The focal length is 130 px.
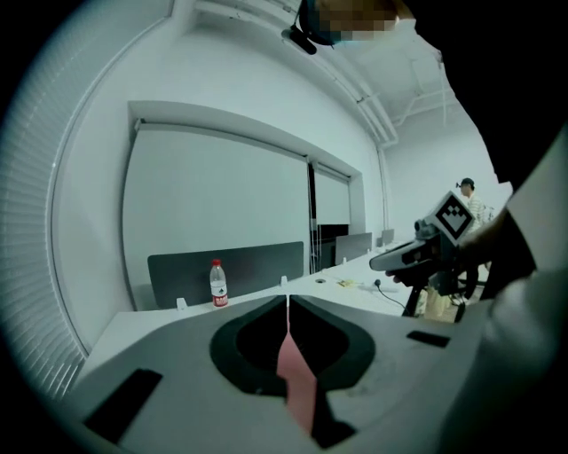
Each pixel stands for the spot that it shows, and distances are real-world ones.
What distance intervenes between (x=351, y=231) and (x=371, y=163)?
129.0 cm

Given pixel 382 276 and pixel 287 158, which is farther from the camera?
pixel 287 158

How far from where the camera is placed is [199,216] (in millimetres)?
684

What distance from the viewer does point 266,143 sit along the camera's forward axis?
0.945m

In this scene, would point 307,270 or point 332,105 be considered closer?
point 307,270

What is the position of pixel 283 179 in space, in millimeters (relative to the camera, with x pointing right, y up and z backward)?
(-25, 369, -1031)

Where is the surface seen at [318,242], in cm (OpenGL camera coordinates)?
(33.6, -18.1, -139.6)

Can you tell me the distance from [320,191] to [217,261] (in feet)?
3.974

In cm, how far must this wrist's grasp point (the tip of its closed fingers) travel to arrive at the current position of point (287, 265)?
71.0

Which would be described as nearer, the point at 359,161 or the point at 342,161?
the point at 342,161

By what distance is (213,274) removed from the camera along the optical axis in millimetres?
475

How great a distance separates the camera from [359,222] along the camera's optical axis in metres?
1.638

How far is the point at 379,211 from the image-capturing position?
2.052 meters

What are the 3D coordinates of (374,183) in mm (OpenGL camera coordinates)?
(1462, 714, -1947)

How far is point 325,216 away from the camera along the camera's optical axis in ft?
4.634

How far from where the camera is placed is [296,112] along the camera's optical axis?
94.5 cm

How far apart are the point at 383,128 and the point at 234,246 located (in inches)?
121.36

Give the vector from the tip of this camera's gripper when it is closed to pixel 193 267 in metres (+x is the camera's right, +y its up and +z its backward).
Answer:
(-0.421, -0.131, -0.394)

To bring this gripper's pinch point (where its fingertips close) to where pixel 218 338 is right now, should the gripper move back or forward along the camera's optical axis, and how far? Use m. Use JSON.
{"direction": "back", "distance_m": 0.064}

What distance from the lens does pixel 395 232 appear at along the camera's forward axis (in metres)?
2.167

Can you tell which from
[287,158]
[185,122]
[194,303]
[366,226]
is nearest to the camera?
[194,303]

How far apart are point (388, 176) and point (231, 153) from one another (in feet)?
9.428

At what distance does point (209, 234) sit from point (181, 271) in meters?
0.286

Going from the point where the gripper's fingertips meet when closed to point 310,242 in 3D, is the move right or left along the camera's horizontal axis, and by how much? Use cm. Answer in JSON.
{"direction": "right", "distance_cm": 22.4}

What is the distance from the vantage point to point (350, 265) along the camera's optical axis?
3.494ft

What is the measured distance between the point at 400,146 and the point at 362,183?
167.1 cm

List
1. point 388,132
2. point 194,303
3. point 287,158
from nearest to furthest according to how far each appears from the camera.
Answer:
point 194,303 < point 287,158 < point 388,132
